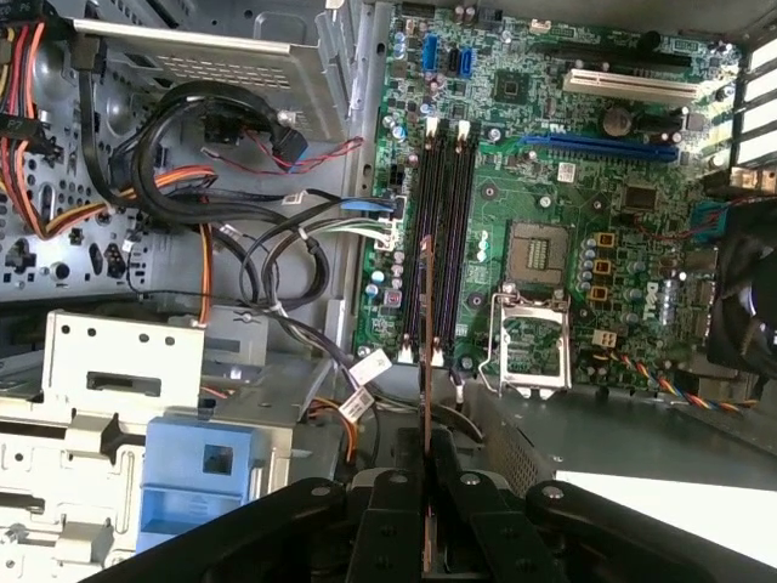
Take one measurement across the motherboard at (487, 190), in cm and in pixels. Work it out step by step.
Actual size: about 22.4 cm
Edge pixels: (375, 178), (697, 215)
Size in pixels = sqrt((697 - 375)^2 + (215 - 178)^2) = 324 px
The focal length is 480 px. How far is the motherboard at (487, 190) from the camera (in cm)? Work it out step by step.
Depth = focal length * actual size / size in pixels = 480 * 22.4 / 324 = 33.2 cm
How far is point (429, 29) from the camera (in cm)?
31.8
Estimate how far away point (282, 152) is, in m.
0.283
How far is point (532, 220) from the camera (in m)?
0.327
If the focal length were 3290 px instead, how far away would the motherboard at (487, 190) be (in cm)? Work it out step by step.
Depth = focal length * actual size / size in pixels = 3290 * 22.4 / 324 = 227.5 cm
